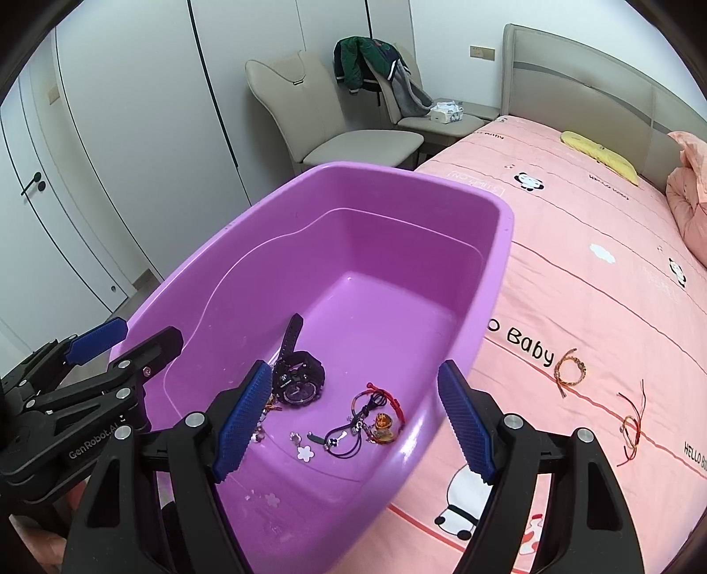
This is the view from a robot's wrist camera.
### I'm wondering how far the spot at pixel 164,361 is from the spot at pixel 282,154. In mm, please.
Estimated: 1202 millimetres.

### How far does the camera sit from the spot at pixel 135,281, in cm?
Roughly 122.6 centimetres from the viewpoint.

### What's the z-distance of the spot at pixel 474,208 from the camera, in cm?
Approximately 25.3 centimetres.

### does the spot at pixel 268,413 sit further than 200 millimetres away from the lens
Yes

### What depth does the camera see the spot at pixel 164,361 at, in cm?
Roughly 11.9 centimetres.

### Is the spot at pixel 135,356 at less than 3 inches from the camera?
No

